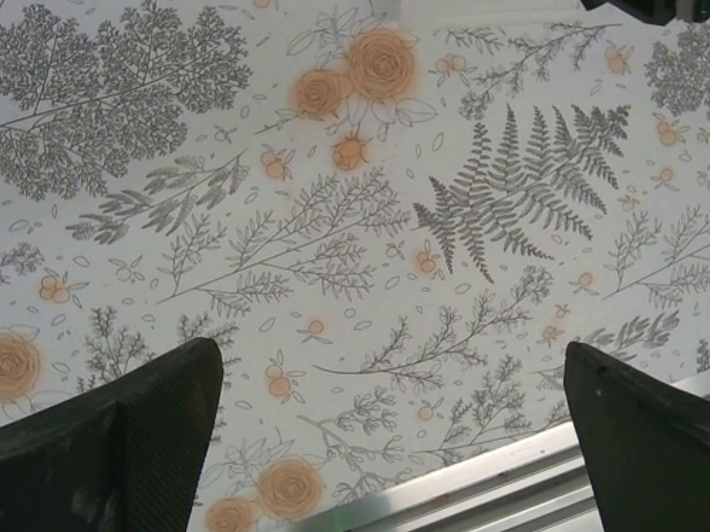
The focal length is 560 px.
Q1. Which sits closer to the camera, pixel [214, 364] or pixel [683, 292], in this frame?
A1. Pixel [214, 364] is nearer.

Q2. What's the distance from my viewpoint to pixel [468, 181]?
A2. Somewhere near 34.8 cm.

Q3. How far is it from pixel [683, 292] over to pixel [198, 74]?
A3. Approximately 34.2 cm.

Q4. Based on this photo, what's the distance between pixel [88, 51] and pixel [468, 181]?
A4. Straight line: 23.3 cm.

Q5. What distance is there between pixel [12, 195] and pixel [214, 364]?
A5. I'd say 25.0 cm.

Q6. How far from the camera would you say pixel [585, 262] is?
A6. Estimated at 35.8 cm.

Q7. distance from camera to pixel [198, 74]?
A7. Looks like 33.1 cm.

